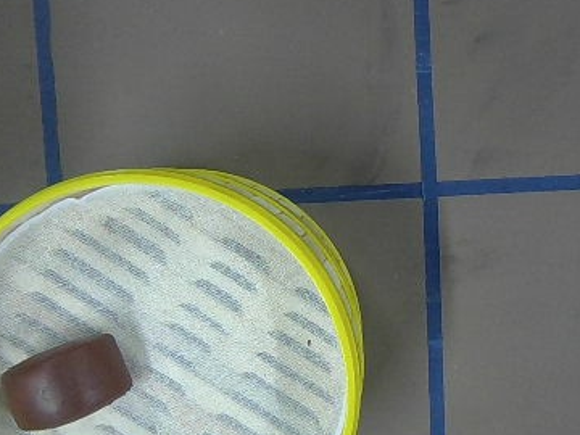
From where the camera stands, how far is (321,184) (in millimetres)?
494

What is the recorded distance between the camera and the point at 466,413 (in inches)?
19.44

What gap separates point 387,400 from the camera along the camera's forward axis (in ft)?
1.635

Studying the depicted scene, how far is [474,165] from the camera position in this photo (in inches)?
19.00

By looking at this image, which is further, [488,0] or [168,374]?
[488,0]

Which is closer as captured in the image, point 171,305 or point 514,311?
point 171,305

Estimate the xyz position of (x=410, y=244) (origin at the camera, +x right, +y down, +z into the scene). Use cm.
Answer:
(8.0, 1.8, 49.0)

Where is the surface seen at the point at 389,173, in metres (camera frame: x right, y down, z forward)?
(0.065, -0.029, 0.489)

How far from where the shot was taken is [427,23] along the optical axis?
0.480 m

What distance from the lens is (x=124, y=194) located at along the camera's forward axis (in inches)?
16.42

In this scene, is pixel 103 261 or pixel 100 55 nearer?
pixel 103 261

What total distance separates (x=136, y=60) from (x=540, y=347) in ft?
1.074

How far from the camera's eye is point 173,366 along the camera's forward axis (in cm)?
42.4

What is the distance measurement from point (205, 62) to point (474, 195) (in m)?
0.196

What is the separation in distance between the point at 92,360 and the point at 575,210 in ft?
1.022

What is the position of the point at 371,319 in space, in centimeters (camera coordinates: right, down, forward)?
(5.4, 6.9, 49.6)

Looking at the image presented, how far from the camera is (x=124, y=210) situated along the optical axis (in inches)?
16.50

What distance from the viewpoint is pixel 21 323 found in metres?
0.430

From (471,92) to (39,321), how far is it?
295 mm

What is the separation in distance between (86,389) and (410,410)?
0.709ft

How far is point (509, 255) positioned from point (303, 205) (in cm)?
14.2
